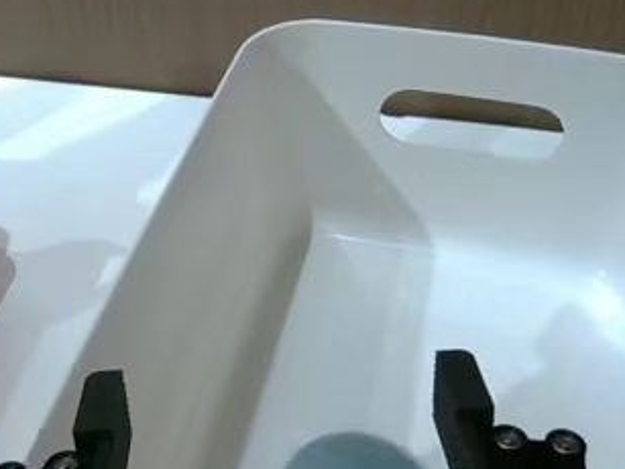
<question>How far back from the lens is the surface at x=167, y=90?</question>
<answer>49 cm.</answer>
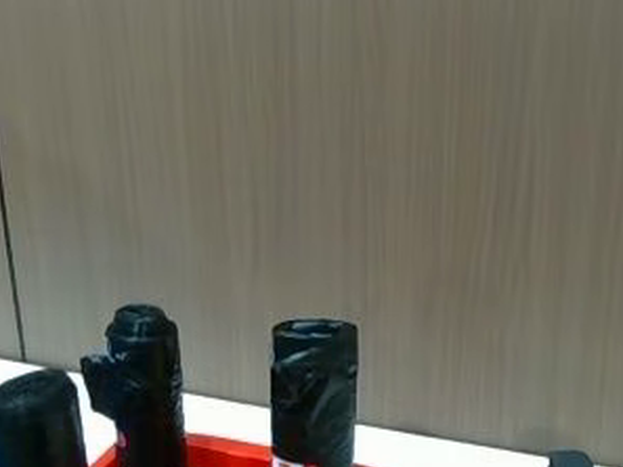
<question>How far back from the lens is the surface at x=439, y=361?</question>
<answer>61 cm.</answer>
